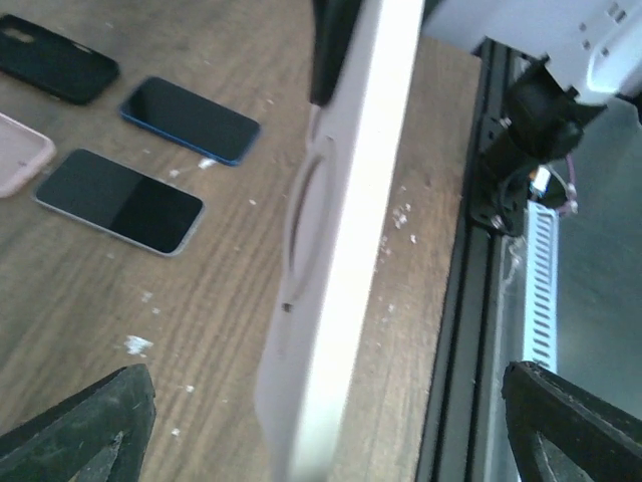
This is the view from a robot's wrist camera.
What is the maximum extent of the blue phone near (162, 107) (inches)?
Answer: Roughly 5.8in.
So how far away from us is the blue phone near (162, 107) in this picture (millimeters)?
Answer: Roughly 443mm.
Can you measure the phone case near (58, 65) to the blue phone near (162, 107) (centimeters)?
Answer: Roughly 12.8cm.
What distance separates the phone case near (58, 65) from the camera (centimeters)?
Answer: Roughly 44.3cm.
